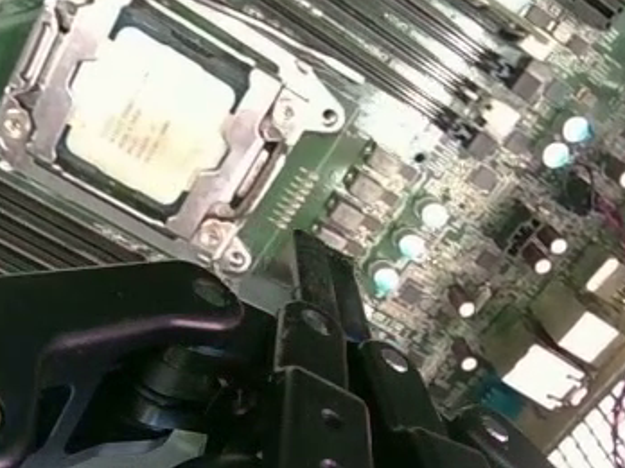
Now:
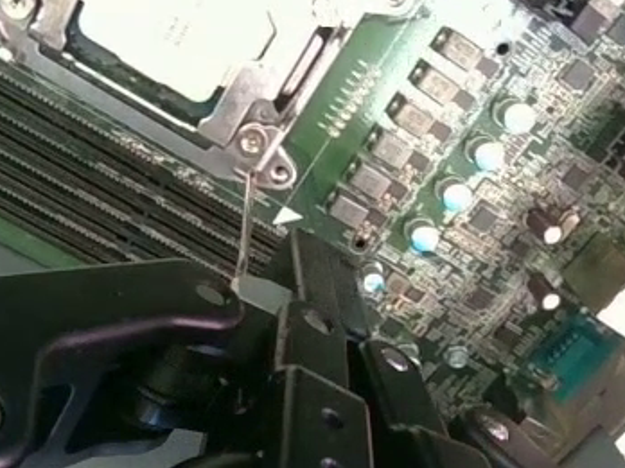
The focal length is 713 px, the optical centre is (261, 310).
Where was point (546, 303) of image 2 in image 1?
[465, 365]
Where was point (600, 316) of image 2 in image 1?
[506, 379]
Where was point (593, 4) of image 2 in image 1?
[485, 131]
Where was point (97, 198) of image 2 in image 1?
hidden
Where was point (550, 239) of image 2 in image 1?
[465, 312]
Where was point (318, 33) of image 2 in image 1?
[265, 147]
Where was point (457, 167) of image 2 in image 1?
[385, 252]
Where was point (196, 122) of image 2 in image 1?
[165, 219]
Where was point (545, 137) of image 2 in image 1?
[459, 227]
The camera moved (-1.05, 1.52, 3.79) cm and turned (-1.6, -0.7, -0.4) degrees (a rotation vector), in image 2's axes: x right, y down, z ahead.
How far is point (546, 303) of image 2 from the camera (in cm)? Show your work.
Match in image 1: (465, 365)
Lens distortion: small
With the camera's turn undone = (465, 365) rotated by (1.6, 0.7, 0.4) degrees = (474, 347)
Shift in x = 474 − 546 = -72 px
Pixels from centre = 474 − 261 = 213 px
Depth = (focal length × move right − pixels from centre × move ahead) ÷ shift = (713 × (-1.05) − 213 × 3.79) ÷ (-72) = (-748.65 − 807.27) ÷ (-72) = -1555.92 ÷ (-72) = 21.6 cm
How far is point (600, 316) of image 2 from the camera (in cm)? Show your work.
Match in image 1: (506, 379)
Lens distortion: small
With the camera's turn undone = (506, 379) rotated by (1.6, 0.7, 0.4) degrees = (515, 361)
Shift in x = 515 − 600 = -85 px
Pixels from centre = 515 − 261 = 254 px
Depth = (focal length × move right − pixels from centre × move ahead) ÷ shift = (713 × (-1.05) − 254 × 3.79) ÷ (-85) = (-748.65 − 962.66) ÷ (-85) = -1711.31 ÷ (-85) = 20.1 cm
